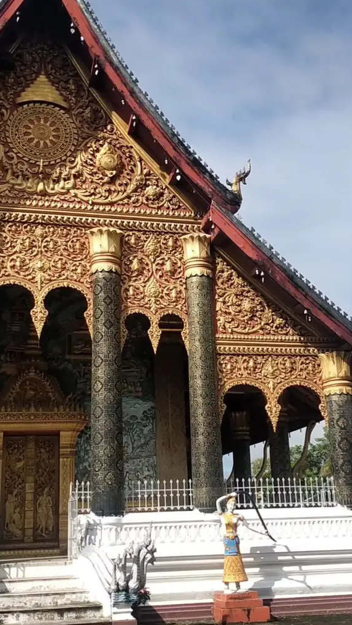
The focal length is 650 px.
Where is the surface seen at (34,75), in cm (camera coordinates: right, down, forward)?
(-209, -350, 966)

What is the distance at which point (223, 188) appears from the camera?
942 centimetres

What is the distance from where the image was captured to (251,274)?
962 centimetres

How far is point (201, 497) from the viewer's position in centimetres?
835

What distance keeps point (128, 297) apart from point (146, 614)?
4.06 m

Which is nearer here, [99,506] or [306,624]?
[306,624]

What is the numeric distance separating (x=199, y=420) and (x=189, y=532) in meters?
1.45

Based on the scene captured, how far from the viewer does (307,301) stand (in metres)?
9.27

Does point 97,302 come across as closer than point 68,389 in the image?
Yes

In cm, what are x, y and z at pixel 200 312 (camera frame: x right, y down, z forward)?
(34, 0, 908)

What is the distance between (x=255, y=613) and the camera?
6817 millimetres

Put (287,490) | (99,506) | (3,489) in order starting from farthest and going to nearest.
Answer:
(287,490) > (3,489) > (99,506)

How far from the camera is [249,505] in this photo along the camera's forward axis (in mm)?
8948

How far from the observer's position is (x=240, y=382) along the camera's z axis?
29.9 ft

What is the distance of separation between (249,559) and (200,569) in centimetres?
66

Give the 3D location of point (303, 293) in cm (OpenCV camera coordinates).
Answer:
(182, -26, 926)

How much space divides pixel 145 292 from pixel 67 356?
8.16ft

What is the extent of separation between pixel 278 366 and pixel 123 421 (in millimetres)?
2732

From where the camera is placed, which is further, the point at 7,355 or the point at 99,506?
the point at 7,355

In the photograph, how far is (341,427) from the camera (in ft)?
30.5

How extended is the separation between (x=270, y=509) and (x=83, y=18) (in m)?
7.31

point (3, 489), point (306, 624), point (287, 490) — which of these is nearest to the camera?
point (306, 624)

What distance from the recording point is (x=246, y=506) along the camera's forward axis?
8.91 metres
